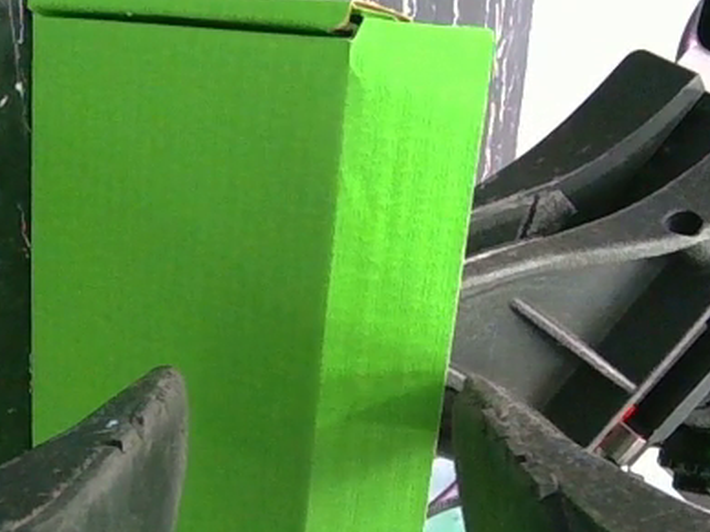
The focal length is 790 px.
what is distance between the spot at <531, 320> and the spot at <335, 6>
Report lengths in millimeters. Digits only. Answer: 89
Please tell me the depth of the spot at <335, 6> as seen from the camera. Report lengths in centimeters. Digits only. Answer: 13.2
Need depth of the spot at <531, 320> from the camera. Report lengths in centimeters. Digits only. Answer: 18.5
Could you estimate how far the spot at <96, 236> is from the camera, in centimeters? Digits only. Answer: 16.5
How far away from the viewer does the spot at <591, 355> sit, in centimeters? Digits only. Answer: 19.2
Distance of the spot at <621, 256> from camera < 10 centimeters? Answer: No
